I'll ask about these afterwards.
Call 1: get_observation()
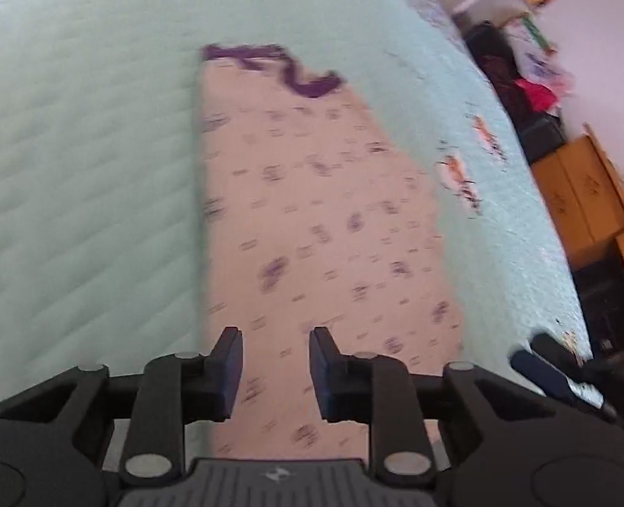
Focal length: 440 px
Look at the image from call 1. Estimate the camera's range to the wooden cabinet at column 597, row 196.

I'd say 134.5 cm.

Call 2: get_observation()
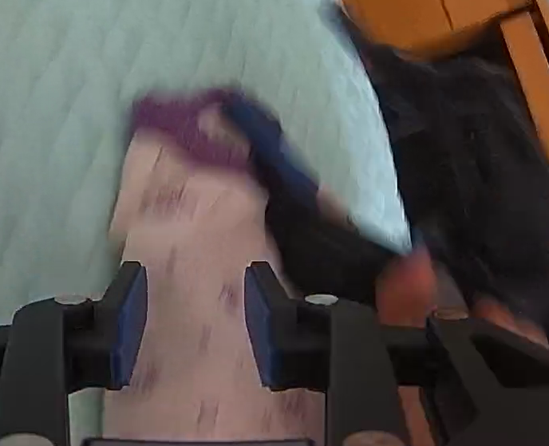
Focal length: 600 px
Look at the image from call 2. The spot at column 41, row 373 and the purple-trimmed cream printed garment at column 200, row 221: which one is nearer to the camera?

It looks like the spot at column 41, row 373 is nearer.

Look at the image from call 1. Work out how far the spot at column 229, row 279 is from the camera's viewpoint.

Depth: 20.2 cm.

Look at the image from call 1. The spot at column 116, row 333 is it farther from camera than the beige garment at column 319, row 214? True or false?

false

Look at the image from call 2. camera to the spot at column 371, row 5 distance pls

101.1 cm, roughly.

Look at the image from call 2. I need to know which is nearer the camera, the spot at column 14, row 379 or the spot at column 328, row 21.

The spot at column 14, row 379 is closer.

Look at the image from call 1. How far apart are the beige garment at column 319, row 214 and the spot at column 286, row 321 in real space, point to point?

Around 7.6 cm, point to point.

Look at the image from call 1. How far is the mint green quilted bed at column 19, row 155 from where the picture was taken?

16.4 cm, roughly.

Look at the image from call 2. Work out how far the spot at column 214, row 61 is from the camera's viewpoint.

The camera is 25.6 cm from the spot at column 214, row 61.

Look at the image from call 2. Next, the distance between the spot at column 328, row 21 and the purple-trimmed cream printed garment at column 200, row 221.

~26.8 cm

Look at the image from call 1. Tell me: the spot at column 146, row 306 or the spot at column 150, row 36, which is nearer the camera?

It's the spot at column 146, row 306.

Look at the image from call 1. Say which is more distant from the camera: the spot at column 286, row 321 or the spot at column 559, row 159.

That would be the spot at column 559, row 159.

